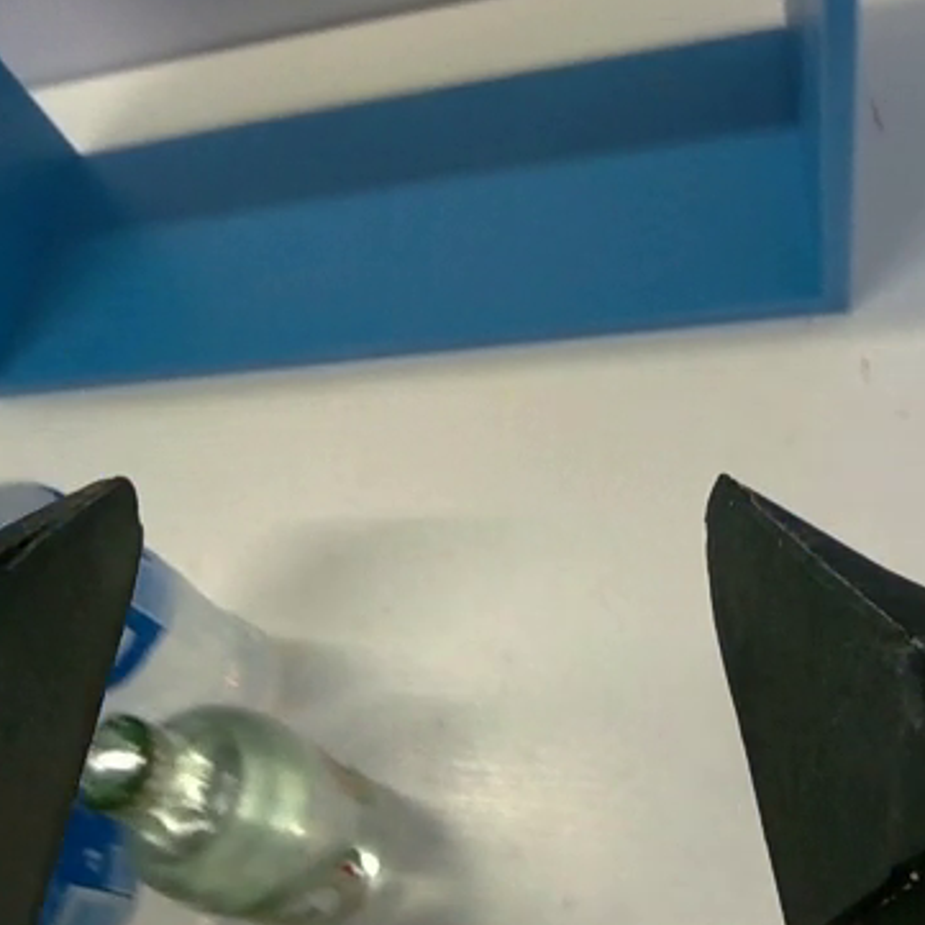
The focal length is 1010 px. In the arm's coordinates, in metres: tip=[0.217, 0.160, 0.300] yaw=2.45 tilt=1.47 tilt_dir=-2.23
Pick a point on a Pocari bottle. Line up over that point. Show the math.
Pocari bottle: at (190, 652)
Spot straight below the gripper: (692, 838)
Error right in the picture ≈ -0.183 m
Error up in the picture ≈ 0.068 m
Picture right, in the arm's axes = (cos(yaw), sin(yaw)) = (cos(2.45), sin(2.45)) = (-0.770, 0.638)
Picture up, in the arm's axes = (-sin(yaw), cos(yaw)) = (-0.638, -0.770)
Move = error right × picture right + error up × picture up = -0.183 × (-0.770, 0.638) + 0.068 × (-0.638, -0.770) = (0.098, -0.169) m
New position = tip + move = (0.217, 0.160) + (0.098, -0.169) = (0.315, -0.009) m
Distance to move = √(0.098² + (-0.169)²) = 0.195 m
Lined up before moving (within 0.02 m)? 0.195 ≥ 0.02, so no
